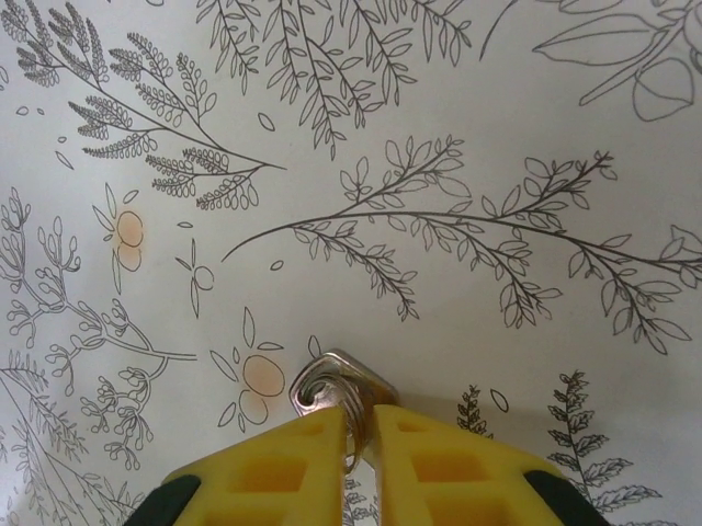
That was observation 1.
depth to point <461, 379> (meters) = 0.09
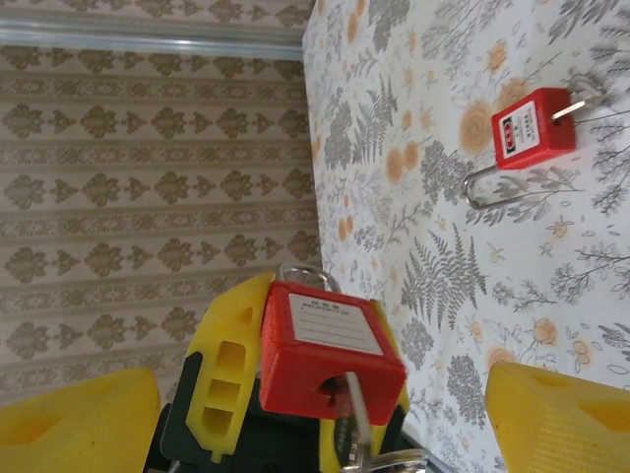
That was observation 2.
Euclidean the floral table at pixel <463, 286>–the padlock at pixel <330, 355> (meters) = 0.27
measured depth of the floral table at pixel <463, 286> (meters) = 0.34
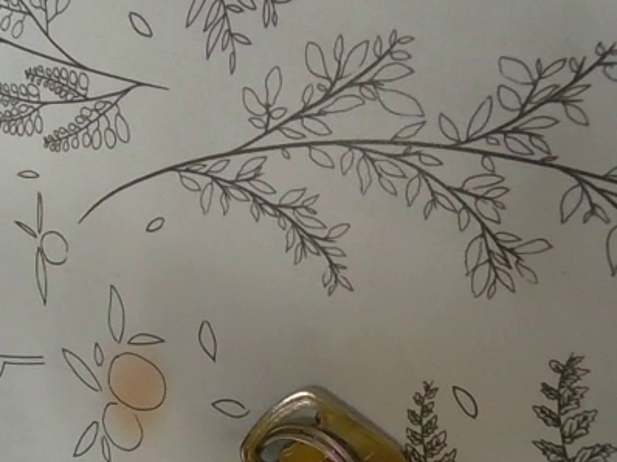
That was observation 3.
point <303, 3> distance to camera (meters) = 0.09
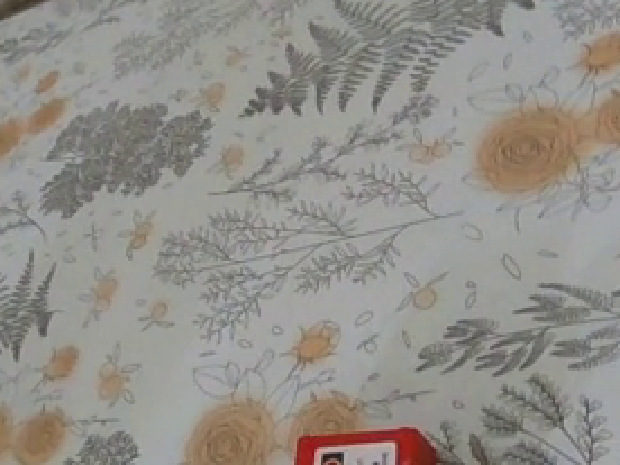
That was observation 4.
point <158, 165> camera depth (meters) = 0.49
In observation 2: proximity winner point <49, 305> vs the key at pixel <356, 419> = key at pixel <356, 419>
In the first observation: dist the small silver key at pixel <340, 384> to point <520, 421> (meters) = 0.04
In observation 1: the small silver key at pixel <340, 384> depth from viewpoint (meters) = 0.10
